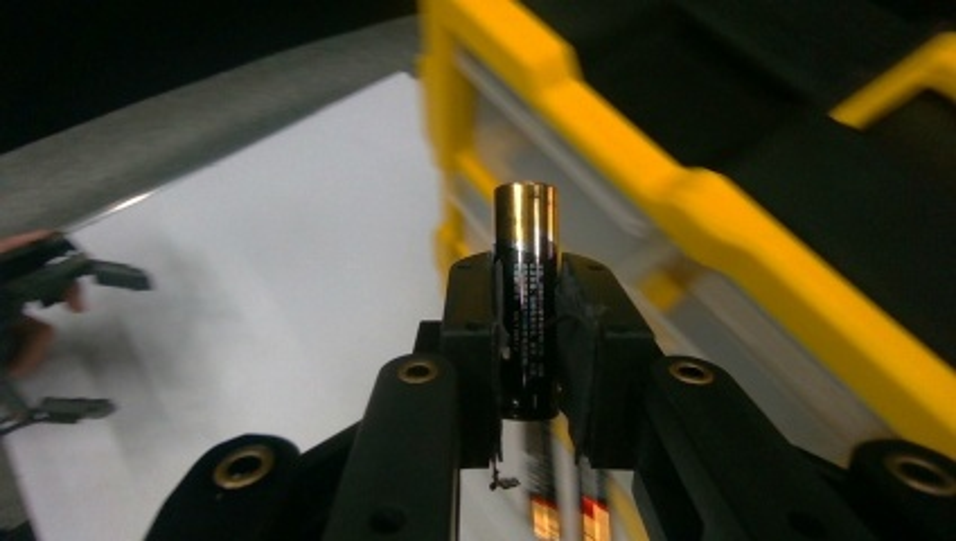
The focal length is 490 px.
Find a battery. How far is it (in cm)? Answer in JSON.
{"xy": [526, 199], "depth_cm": 9.4}
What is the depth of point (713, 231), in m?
0.136
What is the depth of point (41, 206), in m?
1.270
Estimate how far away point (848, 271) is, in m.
0.129
